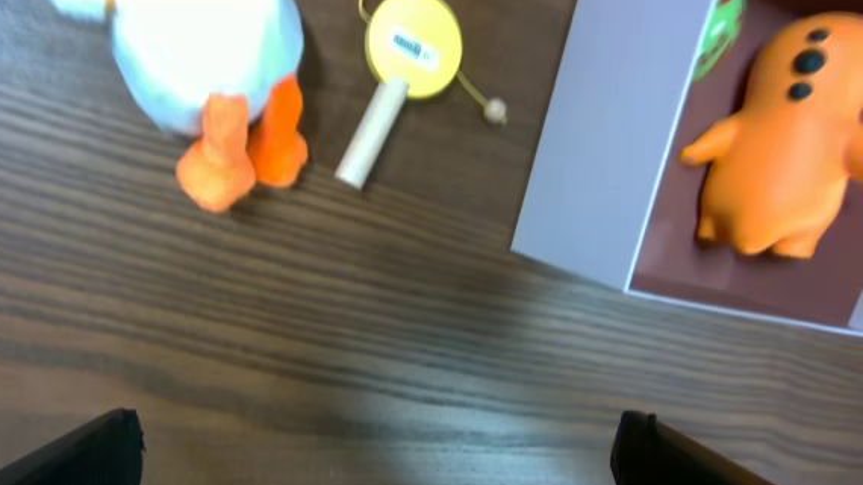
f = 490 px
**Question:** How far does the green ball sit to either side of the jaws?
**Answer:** 0.164 meters right

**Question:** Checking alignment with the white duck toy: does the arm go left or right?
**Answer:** left

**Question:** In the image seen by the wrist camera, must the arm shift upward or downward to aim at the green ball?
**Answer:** up

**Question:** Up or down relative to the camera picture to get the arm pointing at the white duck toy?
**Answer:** up

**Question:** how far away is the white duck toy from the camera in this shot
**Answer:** about 0.160 meters

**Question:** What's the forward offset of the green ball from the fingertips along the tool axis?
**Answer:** about 0.187 meters

